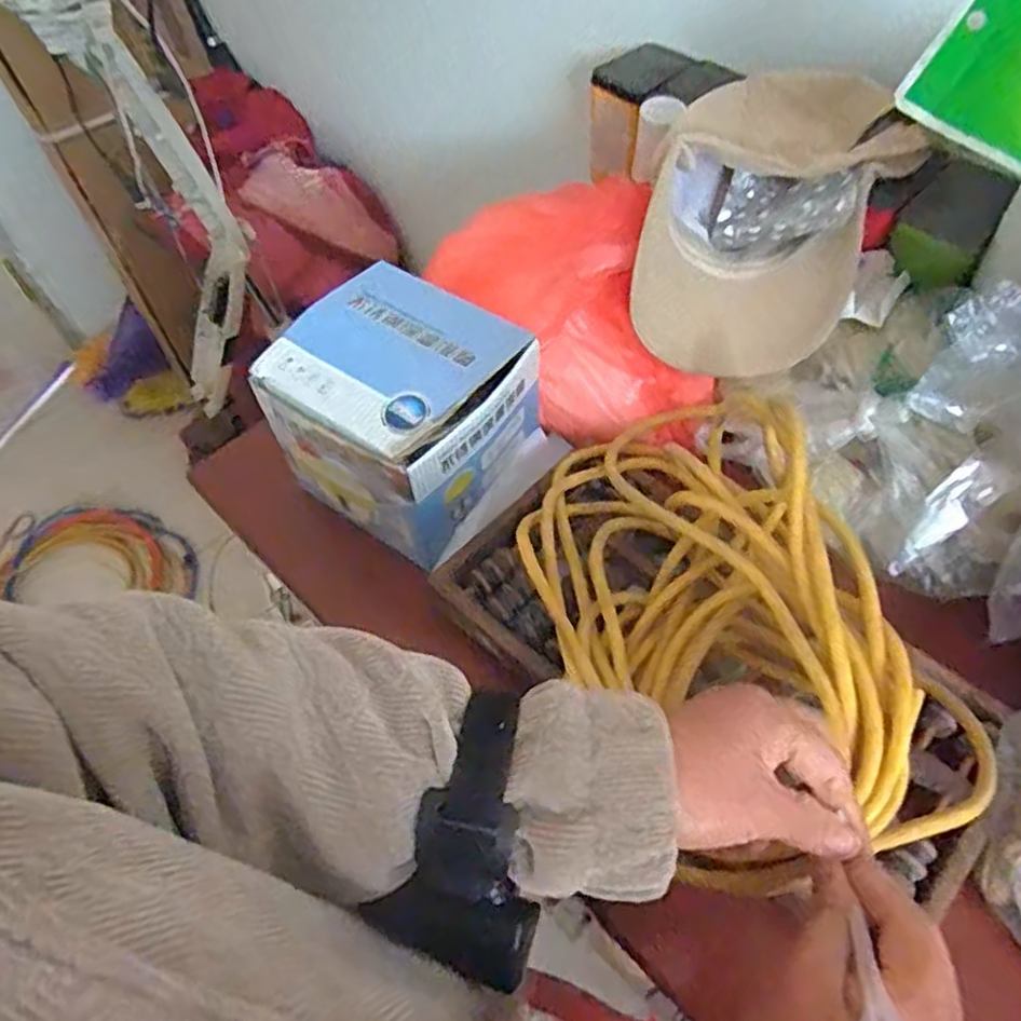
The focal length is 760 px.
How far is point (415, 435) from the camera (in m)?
0.491
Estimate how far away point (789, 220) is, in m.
0.511
